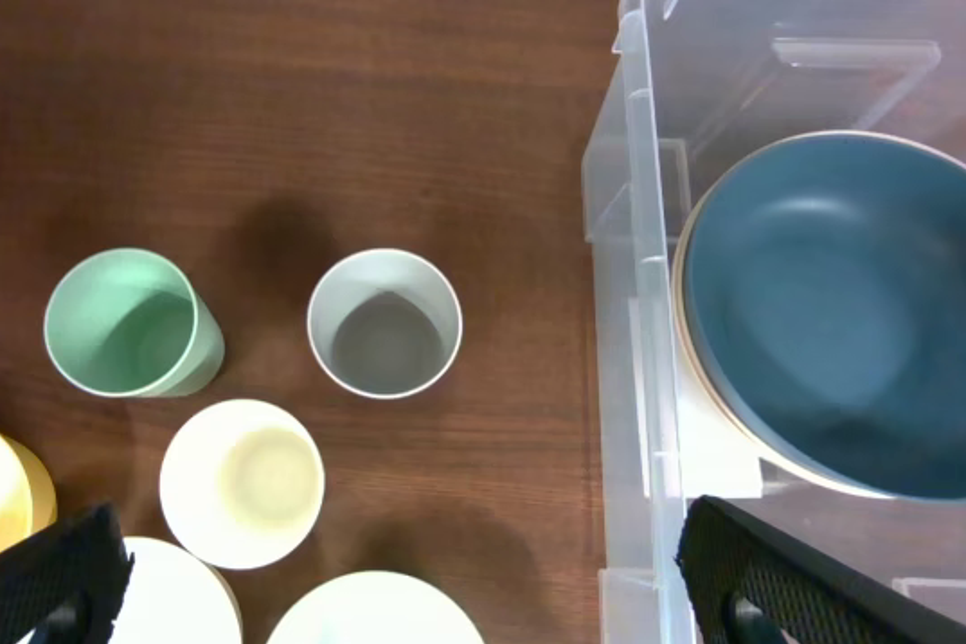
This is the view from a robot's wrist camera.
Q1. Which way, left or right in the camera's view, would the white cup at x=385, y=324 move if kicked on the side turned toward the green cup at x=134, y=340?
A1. right

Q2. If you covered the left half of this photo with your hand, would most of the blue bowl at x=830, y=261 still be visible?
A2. yes

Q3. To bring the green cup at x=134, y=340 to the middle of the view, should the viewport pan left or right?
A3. left

